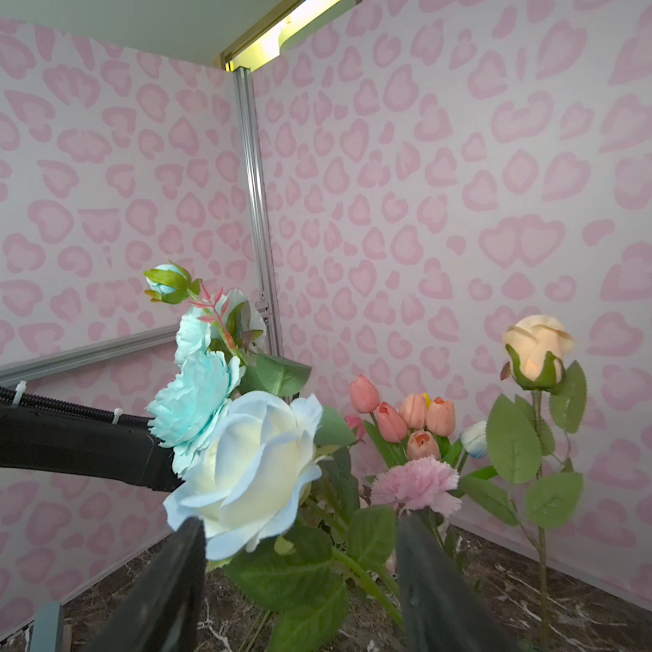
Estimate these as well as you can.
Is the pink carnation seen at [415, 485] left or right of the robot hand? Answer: right
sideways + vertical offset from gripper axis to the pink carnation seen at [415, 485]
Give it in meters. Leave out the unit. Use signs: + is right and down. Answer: [0.092, 0.145]
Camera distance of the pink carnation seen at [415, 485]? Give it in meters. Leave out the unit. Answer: 0.288
